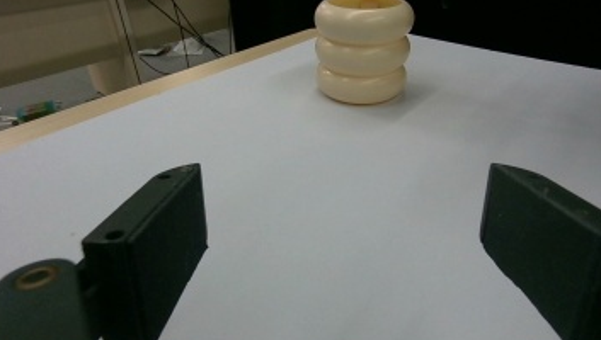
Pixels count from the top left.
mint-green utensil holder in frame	No.
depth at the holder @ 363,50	0.363 m.
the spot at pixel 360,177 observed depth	0.300 m.
